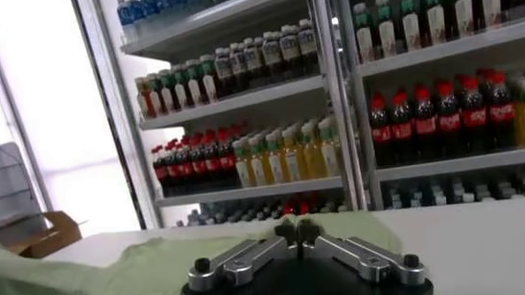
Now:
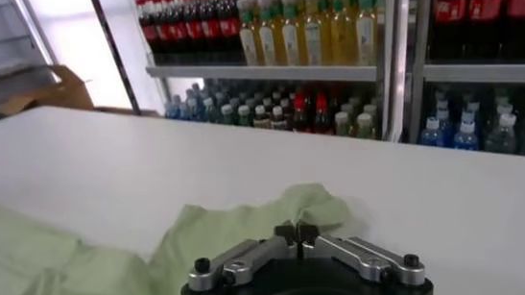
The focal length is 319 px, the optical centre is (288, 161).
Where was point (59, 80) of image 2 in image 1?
[51, 225]
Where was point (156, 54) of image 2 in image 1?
[166, 188]
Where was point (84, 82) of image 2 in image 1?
[79, 224]
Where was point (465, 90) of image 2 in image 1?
[411, 186]
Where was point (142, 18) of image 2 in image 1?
[155, 162]
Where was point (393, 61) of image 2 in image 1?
[351, 170]
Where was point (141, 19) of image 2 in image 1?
[155, 163]
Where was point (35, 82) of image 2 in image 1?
[27, 230]
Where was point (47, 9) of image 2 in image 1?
[50, 164]
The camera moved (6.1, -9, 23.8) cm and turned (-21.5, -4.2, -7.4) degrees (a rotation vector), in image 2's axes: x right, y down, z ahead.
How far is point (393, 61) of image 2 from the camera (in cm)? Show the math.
Same point in image 1: (351, 170)
Lens distortion: small
Without the rotation = (351, 170) rotated by (21.5, 4.2, 7.4) degrees = (387, 56)
Disparity in x = 387 - 393 = -6 px, too small to triangulate
Depth by eye ~ 70.5 cm
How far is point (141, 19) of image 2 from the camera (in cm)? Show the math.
Same point in image 1: (155, 163)
Lens distortion: small
Without the rotation = (155, 163) rotated by (21.5, 4.2, 7.4) degrees = (181, 22)
Disparity in x = 181 - 141 = 40 px
Pixels from centre = 181 - 288 = -107 px
Depth = (focal length * move right - pixels from centre * move ahead) / disparity = (319 * 6.1 - (-107) * 23.8) / 40 = (1945.9 - (-2546.6)) / 40 = 4492.5 / 40 = 112.3 cm
